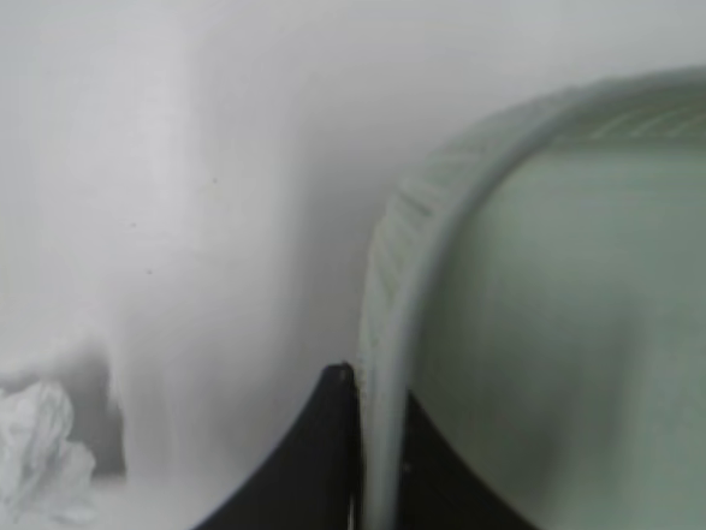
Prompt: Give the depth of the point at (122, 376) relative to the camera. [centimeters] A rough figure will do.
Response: Roughly 18 cm

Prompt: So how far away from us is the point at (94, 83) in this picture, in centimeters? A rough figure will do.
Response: Roughly 16 cm

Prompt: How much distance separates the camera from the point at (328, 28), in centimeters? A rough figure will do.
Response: Roughly 16 cm

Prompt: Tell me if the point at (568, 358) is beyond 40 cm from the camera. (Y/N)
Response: N

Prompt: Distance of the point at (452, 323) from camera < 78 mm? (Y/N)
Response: N

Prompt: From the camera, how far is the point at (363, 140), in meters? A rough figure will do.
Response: Roughly 0.17 m

